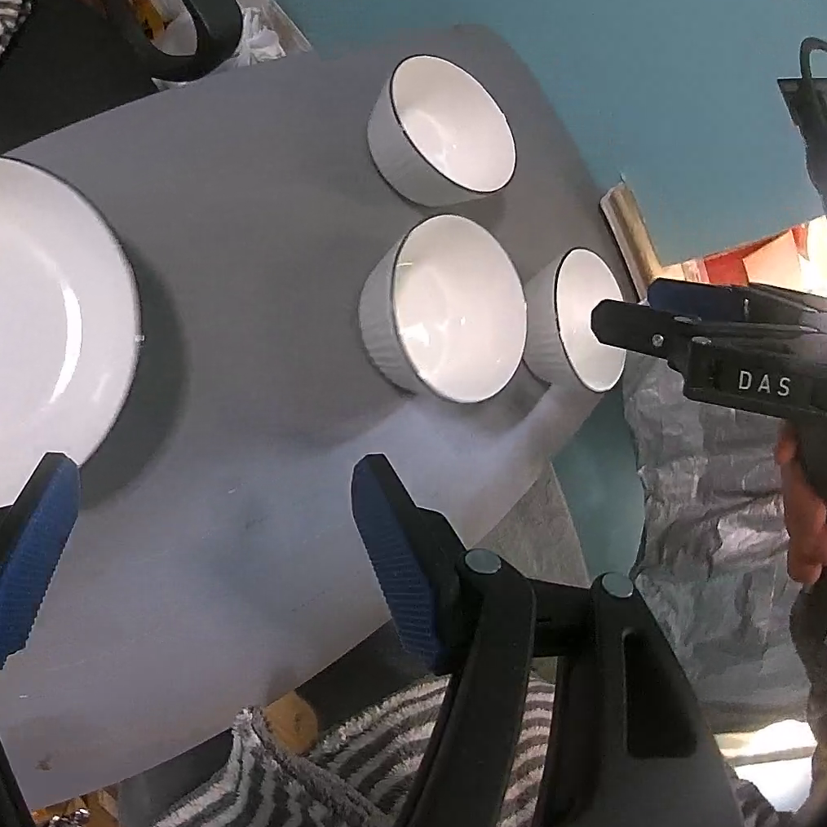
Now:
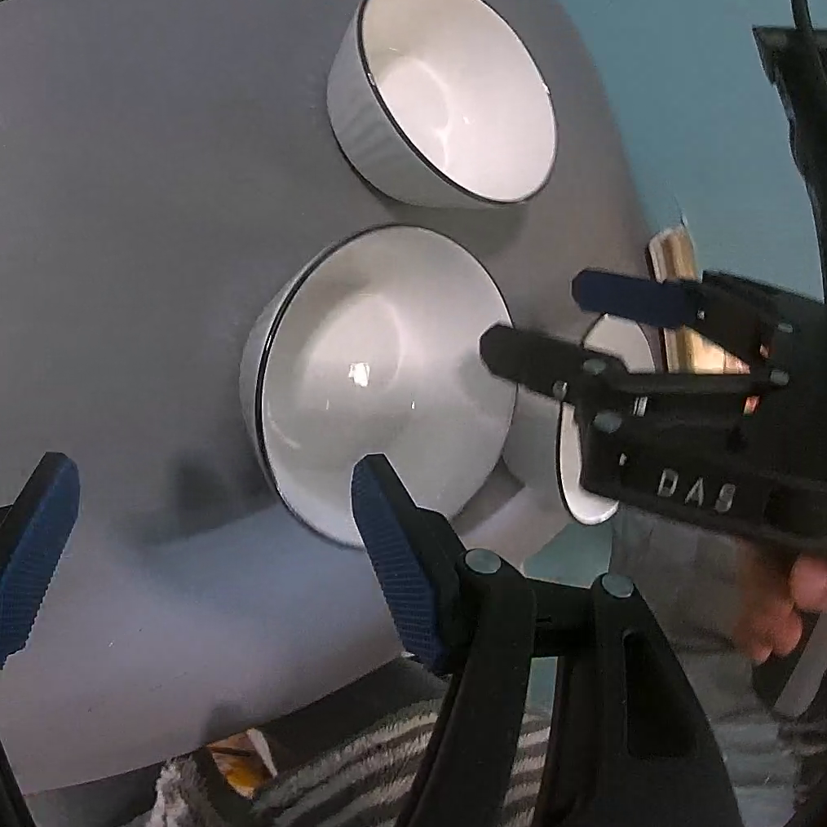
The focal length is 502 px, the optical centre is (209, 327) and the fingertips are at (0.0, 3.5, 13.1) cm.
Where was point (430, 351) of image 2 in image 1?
[465, 296]
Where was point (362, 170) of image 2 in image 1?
[397, 187]
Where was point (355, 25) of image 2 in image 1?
[387, 94]
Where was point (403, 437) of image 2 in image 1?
[454, 361]
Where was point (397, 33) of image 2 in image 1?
[406, 95]
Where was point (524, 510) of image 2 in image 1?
[553, 408]
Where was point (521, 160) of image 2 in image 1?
[495, 164]
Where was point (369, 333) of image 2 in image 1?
[426, 293]
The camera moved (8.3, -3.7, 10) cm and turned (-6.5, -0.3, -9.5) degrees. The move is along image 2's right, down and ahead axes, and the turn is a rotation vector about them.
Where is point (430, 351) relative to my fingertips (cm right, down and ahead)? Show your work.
In image 1: (465, 296)
Lens distortion: noticeable, but triangulation still works here
Without the rotation = (465, 296) rotated by (6.5, 0.3, 9.5) degrees = (477, 282)
Disparity in y = 282 - 351 = -69 px
Pixels from centre = 282 - 327 = -45 px
Depth = (focal length * move down - pixels from centre * move ahead) / disparity = (502 * (-3.7) - (-45) * 10) / (-69) = (-1857.4 - (-450)) / (-69) = -1407.4 / (-69) = 20.4 cm
Right of the camera: about 9.6 cm
Down from the camera: about 1.0 cm
Offset = (right, down, depth) - fingertips = (9.6, 1.0, 20.4) - (0.0, 3.5, 13.1) = (9.6, -2.5, 7.3) cm
Between the fingers? no
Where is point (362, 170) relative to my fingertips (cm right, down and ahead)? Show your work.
In image 1: (397, 187)
Lens distortion: too large to triangulate
Depth: about 20.5 cm
Right of the camera: about 6.7 cm
Down from the camera: about -6.9 cm
Offset = (right, down, depth) - fingertips = (6.7, -6.9, 20.5) - (0.0, 3.5, 13.1) = (6.7, -10.4, 7.4) cm
Between the fingers? no
